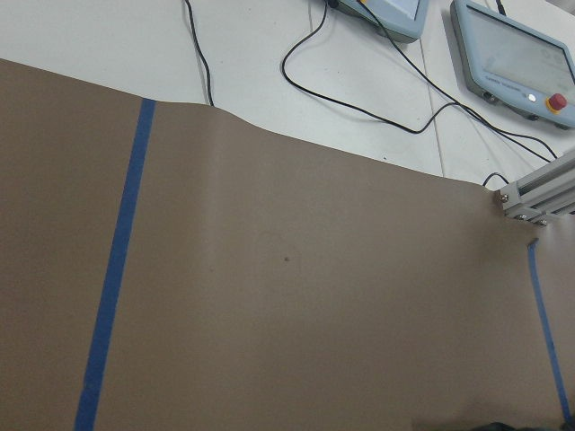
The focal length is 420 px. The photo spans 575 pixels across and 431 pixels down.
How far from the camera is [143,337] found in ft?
0.86

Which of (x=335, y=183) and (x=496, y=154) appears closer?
(x=335, y=183)

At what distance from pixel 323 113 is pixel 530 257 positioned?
11.65 inches

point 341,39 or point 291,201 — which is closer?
point 291,201

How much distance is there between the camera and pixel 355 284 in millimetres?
339

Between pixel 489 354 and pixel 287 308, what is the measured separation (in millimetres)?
193

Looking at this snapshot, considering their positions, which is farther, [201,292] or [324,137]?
[324,137]

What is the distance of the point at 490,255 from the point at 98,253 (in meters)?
0.36

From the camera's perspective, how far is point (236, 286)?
0.30 metres

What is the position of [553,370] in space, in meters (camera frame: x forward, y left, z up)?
(0.388, -0.248, -0.142)

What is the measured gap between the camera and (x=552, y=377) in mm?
384

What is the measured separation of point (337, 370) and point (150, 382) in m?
0.13

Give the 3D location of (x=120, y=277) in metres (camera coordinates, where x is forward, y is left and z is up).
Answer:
(0.270, 0.108, -0.038)

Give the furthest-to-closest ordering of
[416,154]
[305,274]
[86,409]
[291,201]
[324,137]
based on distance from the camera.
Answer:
[416,154] > [324,137] > [291,201] > [305,274] > [86,409]

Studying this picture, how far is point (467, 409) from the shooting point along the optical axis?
0.33m

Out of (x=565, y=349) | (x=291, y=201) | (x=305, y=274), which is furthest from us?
(x=565, y=349)

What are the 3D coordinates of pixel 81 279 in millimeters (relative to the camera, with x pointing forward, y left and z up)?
(260, 128, -38)

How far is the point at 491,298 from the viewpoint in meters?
0.39

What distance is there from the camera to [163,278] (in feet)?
0.92

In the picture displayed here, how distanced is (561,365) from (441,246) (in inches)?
6.34

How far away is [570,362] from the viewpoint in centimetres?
40.0

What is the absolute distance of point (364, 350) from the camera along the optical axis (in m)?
0.32

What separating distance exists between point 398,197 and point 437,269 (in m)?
0.08
